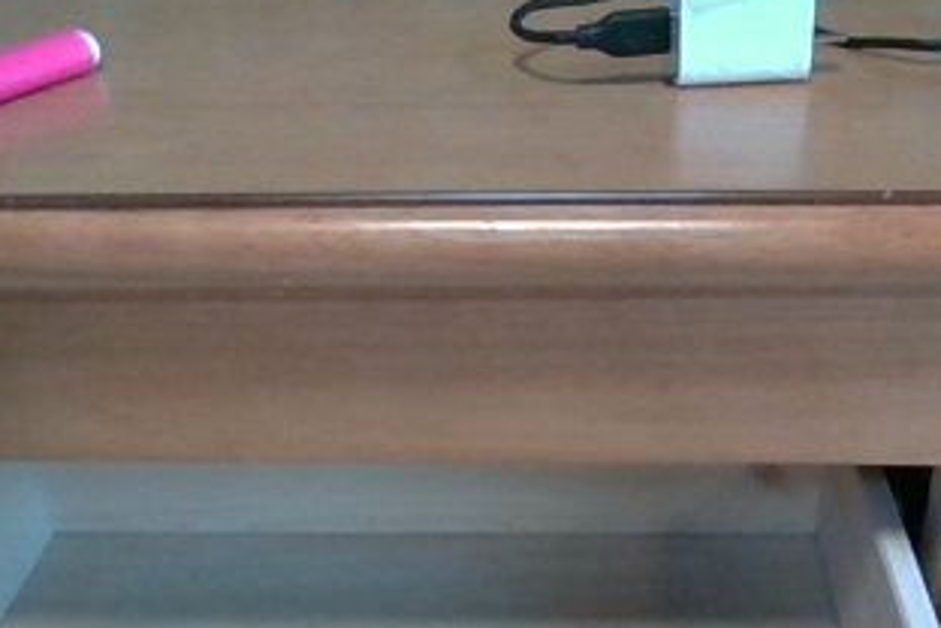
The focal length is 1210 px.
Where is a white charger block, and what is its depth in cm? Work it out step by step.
Pixel: (746, 16)
Endpoints: (674, 23), (813, 17)
Size in the image = sqrt((813 - 674)^2 + (23 - 17)^2) = 139 px
Real size: about 4.6 cm
Depth = focal length * real size / size in the image = 1210 * 4.6 / 139 = 40.0 cm
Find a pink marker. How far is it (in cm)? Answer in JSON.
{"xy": [61, 55], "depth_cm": 42.0}
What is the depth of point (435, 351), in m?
0.351
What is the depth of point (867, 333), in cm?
34.3
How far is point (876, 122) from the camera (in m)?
0.371
